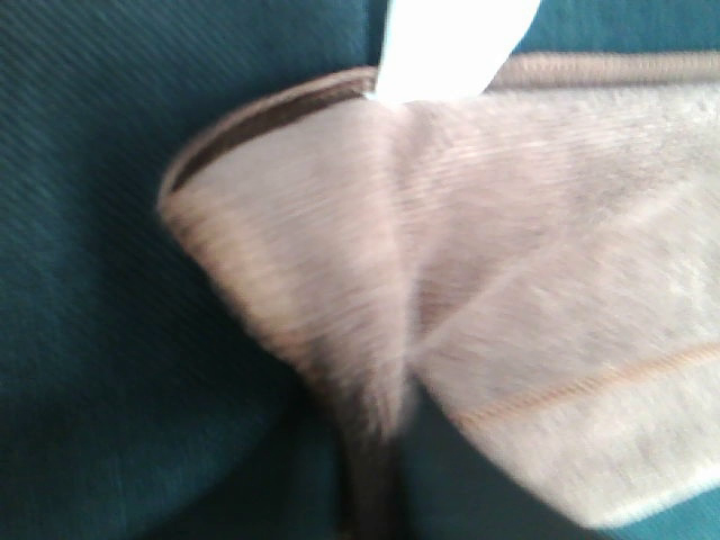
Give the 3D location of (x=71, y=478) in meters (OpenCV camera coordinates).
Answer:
(-0.056, 0.046, 0.110)

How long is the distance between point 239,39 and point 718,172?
137 mm

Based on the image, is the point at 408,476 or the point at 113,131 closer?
the point at 408,476

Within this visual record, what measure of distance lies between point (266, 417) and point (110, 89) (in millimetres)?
74

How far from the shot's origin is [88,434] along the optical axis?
11.0 centimetres

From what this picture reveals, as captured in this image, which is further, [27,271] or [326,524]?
[27,271]

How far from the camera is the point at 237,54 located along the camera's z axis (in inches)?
4.40

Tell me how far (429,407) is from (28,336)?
0.07 meters

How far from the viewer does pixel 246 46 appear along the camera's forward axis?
0.368ft

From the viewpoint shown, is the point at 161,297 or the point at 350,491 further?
the point at 161,297

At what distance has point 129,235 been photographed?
109mm

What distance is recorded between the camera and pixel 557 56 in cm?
13.8

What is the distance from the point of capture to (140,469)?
115 millimetres

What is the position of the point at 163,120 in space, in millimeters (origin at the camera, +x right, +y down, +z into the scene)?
(-38, -24, 108)

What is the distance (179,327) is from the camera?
11.4 cm

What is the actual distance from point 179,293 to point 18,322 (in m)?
0.03

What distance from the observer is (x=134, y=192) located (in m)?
0.11

